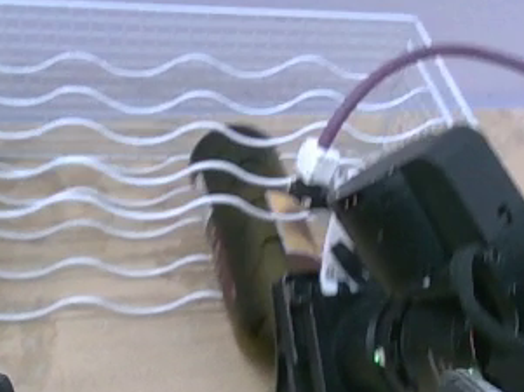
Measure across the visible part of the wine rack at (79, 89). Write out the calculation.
Actual size: about 23.6 cm
Edges: (158, 312), (171, 6)
Apparent size = sqrt((171 - 158)^2 + (312 - 6)^2) = 306 px
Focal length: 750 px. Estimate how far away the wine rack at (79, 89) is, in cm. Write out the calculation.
Depth = focal length * actual size / apparent size = 750 * 23.6 / 306 = 57.8 cm
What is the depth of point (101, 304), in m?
0.556
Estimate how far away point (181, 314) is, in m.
0.563
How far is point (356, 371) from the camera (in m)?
0.384
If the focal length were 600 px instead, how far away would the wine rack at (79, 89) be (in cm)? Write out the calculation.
Depth = focal length * actual size / apparent size = 600 * 23.6 / 306 = 46.3 cm
